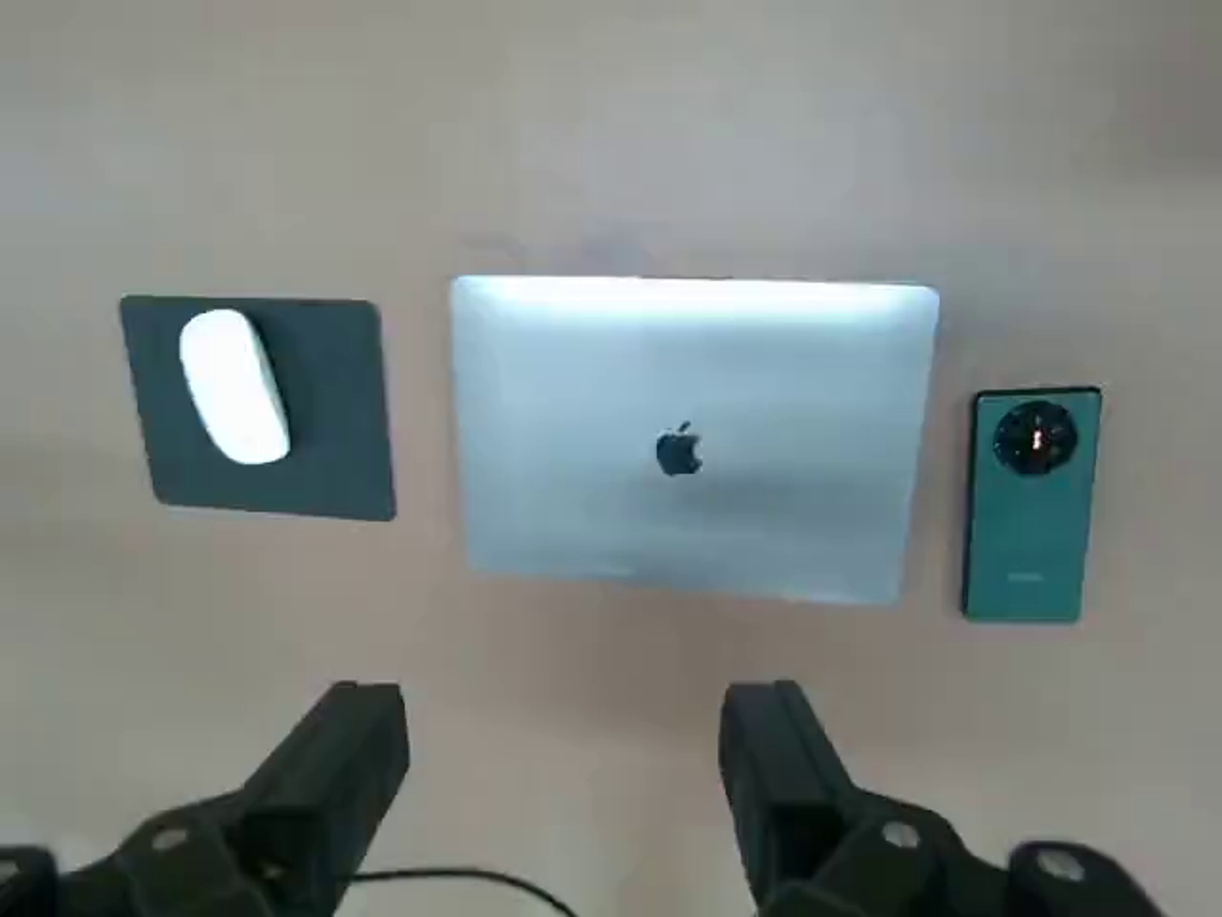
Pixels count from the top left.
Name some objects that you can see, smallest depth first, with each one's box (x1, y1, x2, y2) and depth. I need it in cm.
- green smartphone: [962, 388, 1102, 623]; 46.3 cm
- silver laptop: [451, 277, 939, 604]; 49.0 cm
- white computer mouse: [179, 309, 290, 464]; 52.0 cm
- dark gray mouse pad: [120, 296, 395, 522]; 52.9 cm

